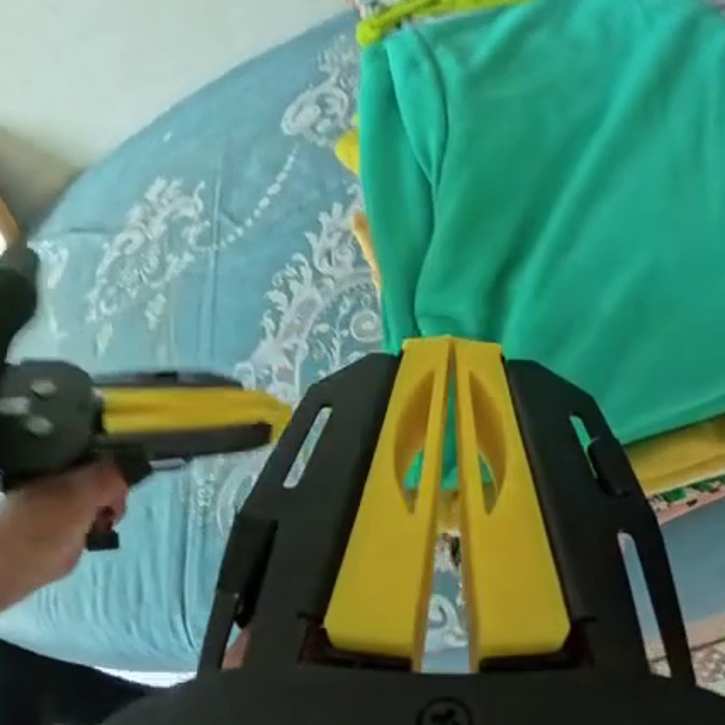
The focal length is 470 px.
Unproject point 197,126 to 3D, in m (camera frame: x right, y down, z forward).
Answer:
(-0.395, -0.533, 0.990)

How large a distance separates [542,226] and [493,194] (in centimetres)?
4.1

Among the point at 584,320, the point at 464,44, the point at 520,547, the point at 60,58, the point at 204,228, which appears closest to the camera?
the point at 520,547

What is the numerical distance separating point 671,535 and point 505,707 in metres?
0.309

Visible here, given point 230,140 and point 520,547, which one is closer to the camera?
point 520,547

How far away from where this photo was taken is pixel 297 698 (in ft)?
0.160

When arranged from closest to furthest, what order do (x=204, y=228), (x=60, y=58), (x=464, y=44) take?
(x=464, y=44), (x=204, y=228), (x=60, y=58)

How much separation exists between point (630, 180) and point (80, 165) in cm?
153.2

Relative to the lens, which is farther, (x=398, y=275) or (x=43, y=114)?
(x=43, y=114)

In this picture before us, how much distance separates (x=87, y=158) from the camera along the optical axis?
1.252 m

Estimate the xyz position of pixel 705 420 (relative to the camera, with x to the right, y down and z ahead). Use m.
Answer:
(0.186, 0.033, 0.214)

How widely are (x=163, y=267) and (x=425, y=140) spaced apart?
1.936 ft

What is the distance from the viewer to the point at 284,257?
0.618 m

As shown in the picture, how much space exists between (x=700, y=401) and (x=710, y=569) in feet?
0.511

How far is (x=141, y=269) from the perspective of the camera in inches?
32.10

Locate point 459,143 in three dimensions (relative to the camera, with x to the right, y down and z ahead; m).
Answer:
(0.066, -0.158, 0.314)

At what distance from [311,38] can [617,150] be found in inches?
38.03

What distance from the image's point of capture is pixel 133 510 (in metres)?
0.548

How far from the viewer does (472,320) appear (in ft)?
0.883

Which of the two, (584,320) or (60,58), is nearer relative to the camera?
(584,320)

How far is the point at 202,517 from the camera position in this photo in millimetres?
490

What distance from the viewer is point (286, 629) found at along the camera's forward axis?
61mm

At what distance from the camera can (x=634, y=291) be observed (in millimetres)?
232
